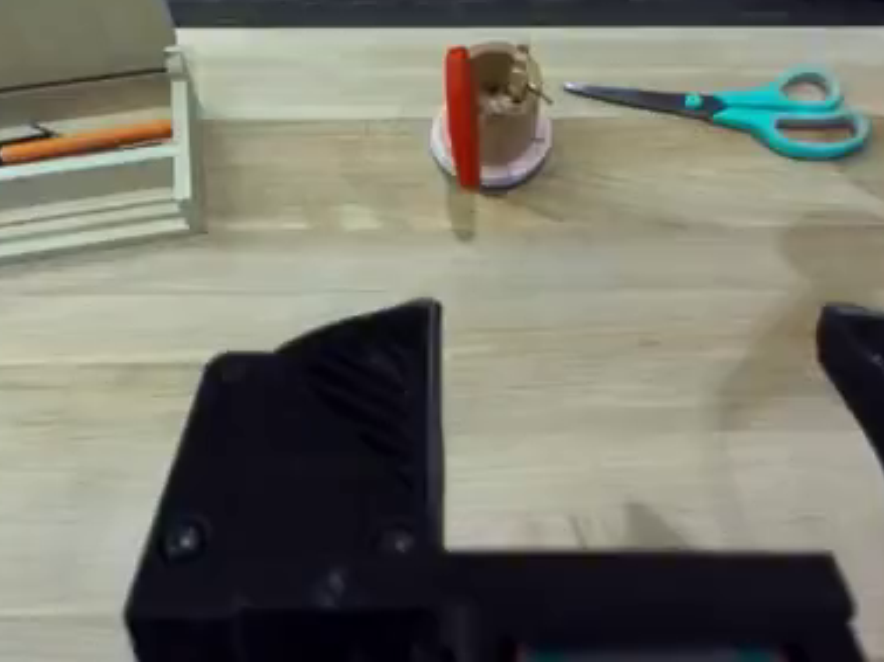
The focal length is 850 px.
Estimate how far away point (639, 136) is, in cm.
59.3
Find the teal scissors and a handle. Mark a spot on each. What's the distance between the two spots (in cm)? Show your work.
Teal scissors: pixel (761, 111), depth ≈ 59.1 cm
Handle: pixel (459, 61), depth ≈ 45.5 cm
Gap in the image plane ≈ 21.2 cm
Depth gap = 59.1 - 45.5 = 13.6 cm
Distance = √(gap in the image plane² + depth gap²) = √(21.2² + 13.6²) = 25.2 cm
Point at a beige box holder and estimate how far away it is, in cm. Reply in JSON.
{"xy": [12, 50], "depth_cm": 53.6}
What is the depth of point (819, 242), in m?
0.551
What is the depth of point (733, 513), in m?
0.464
